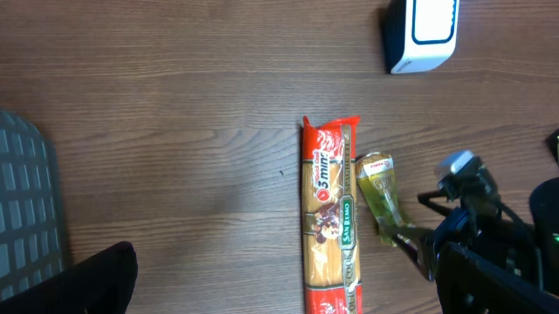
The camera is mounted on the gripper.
- Give the along-axis distance from the fingertip plane to the grey gridded plastic basket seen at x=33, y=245.
- I'd say 14.4 centimeters.
- left or right to line up w/ the grey gridded plastic basket?
- The answer is left.
